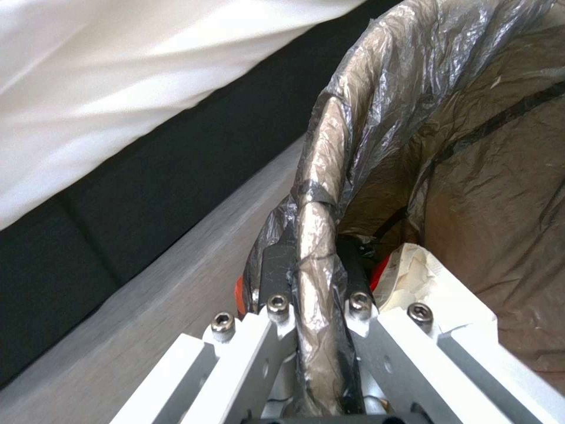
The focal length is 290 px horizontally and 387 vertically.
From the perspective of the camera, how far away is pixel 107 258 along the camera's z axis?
0.324 metres

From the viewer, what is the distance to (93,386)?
13.57 inches

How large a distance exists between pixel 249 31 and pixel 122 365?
331 mm

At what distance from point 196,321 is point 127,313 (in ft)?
0.308

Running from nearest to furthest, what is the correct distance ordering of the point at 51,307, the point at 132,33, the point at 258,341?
the point at 258,341
the point at 132,33
the point at 51,307

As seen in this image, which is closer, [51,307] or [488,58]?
[488,58]

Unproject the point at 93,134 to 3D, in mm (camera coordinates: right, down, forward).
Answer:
(-165, -51, 250)

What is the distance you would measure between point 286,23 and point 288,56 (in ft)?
0.202

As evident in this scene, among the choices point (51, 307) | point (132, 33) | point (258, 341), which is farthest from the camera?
point (51, 307)

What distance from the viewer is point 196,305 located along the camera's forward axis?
1.301 ft

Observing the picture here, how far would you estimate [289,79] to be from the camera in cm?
39.4

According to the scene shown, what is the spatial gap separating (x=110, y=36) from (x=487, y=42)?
0.252 m

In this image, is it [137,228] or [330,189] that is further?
[137,228]

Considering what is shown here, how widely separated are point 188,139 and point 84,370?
0.234 meters

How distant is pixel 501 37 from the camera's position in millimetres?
138

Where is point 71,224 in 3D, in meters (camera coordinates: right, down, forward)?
(-0.212, 0.009, 0.287)

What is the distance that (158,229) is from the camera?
0.351m

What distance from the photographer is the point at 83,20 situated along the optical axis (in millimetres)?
209

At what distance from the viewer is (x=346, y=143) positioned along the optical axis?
115 millimetres

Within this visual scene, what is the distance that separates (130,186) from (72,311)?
13.2 cm

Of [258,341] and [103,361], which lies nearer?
[258,341]

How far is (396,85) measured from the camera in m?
0.129

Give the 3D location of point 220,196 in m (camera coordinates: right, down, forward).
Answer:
(-0.084, -0.016, 0.398)
